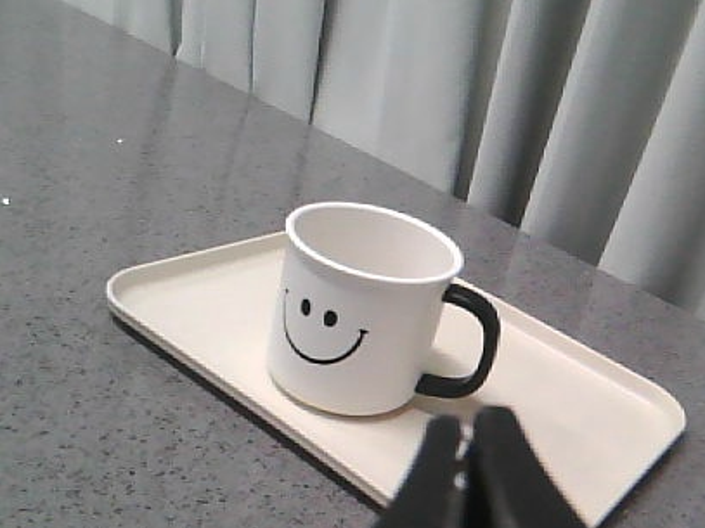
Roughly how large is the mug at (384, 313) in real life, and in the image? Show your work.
Actual size ≈ 11.7 cm
Opposite edges: (275, 298), (500, 329)
Size in pixels = √((500 - 275)² + (329 - 298)²) = 227 px
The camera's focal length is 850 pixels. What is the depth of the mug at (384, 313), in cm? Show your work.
Depth = focal length × actual size / size in pixels = 850 × 11.7 / 227 = 43.8 cm
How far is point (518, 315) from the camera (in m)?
0.586
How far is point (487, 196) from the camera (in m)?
0.805
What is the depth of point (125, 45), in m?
1.004
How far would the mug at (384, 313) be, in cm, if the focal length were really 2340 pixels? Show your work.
Depth = focal length × actual size / size in pixels = 2340 × 11.7 / 227 = 120.6 cm
